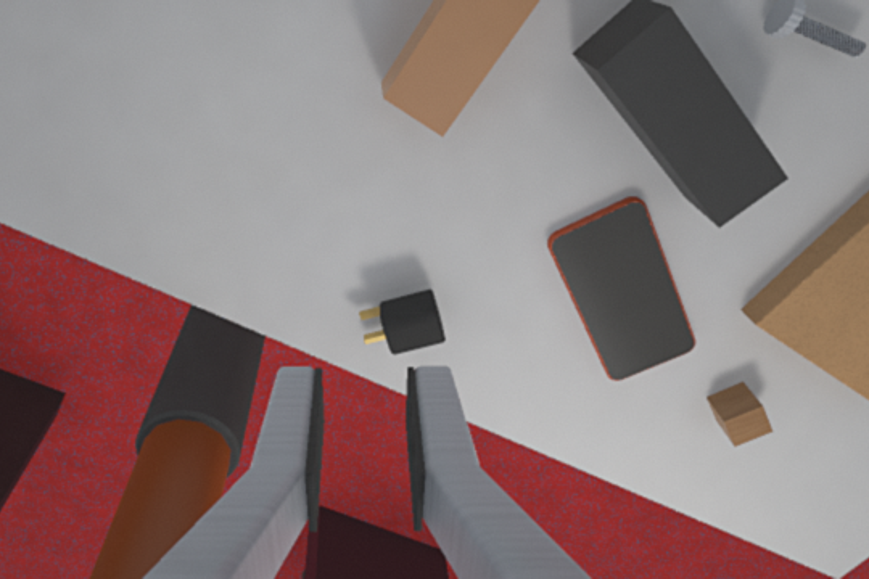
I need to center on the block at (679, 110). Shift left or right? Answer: Right.
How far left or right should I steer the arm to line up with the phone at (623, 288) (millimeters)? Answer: Right 199 mm.
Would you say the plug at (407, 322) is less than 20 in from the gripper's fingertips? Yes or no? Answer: Yes.
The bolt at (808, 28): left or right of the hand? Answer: Right.
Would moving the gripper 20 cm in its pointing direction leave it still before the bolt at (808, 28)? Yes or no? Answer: Yes.
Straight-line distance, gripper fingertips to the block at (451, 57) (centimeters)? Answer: 30.3 cm.
